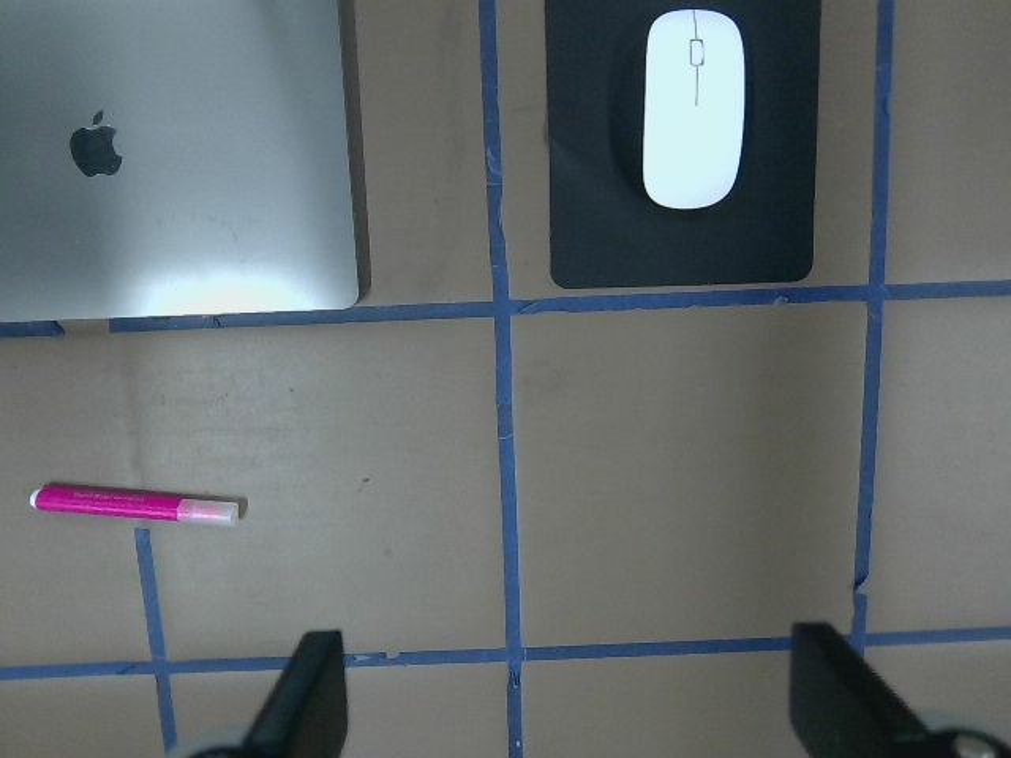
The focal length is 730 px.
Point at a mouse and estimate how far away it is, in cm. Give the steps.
Location: (694, 108)
Opposite edges: (643, 108), (744, 111)
Span in pixels = √((744 − 643)² + (111 − 108)²) = 101 px
Real span ≈ 5.9 cm
Distance from the camera = focal length × real span ÷ span in pixels = 730 × 5.9 ÷ 101 = 42.6 cm
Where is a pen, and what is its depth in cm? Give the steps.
Location: (136, 506)
Opposite edges: (30, 496), (236, 513)
Span in pixels = √((236 − 30)² + (513 − 496)²) = 207 px
Real span ≈ 13.4 cm
Distance from the camera = focal length × real span ÷ span in pixels = 730 × 13.4 ÷ 207 = 47.3 cm
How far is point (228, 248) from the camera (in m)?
0.454
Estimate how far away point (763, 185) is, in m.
0.455
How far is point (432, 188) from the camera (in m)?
0.455
